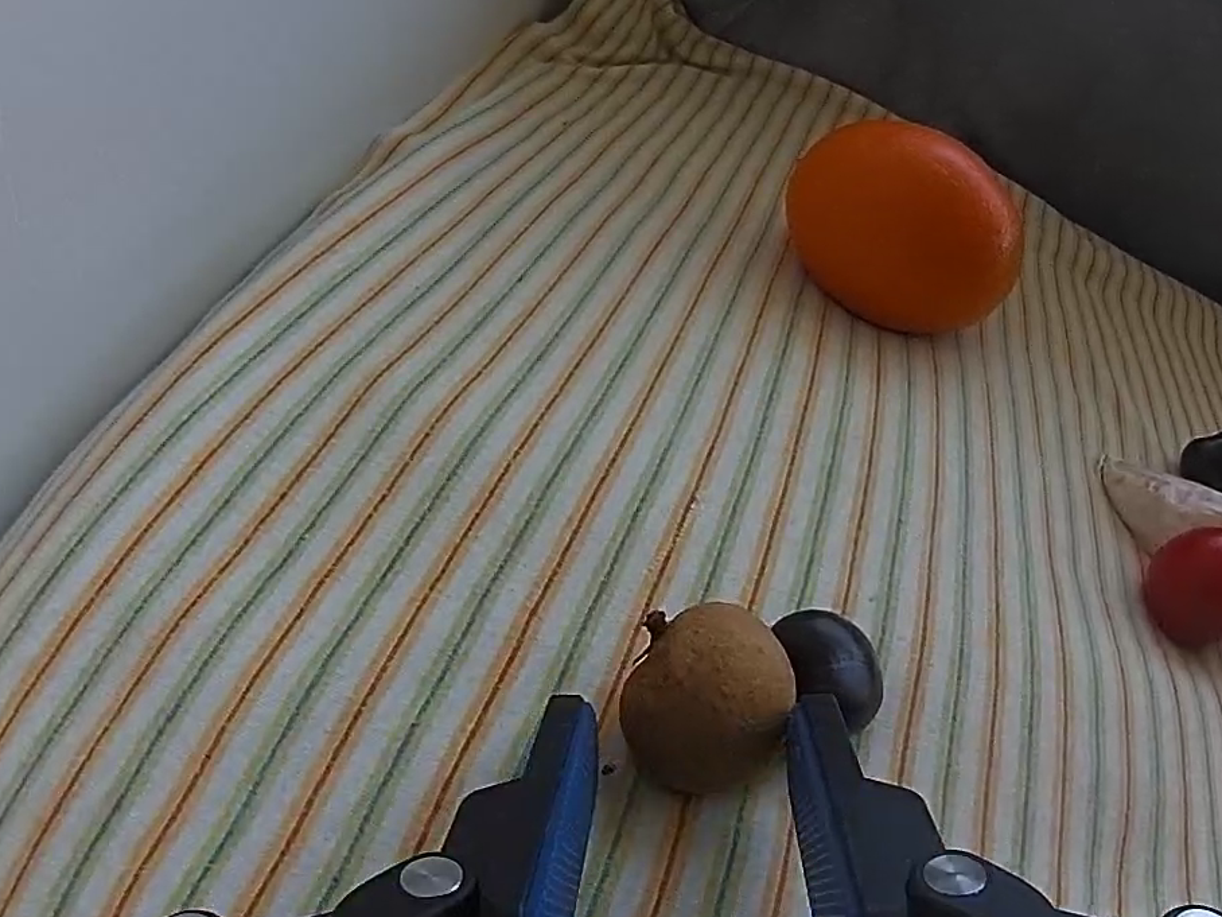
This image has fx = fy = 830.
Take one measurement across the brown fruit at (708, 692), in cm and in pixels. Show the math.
True span: about 3.0 cm
Edge pixels: (675, 790), (739, 607)
Apparent span = sqrt((739 - 675)^2 + (790 - 607)^2) = 194 px
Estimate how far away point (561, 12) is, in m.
0.320
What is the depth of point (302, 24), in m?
0.163
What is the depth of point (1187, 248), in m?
0.342
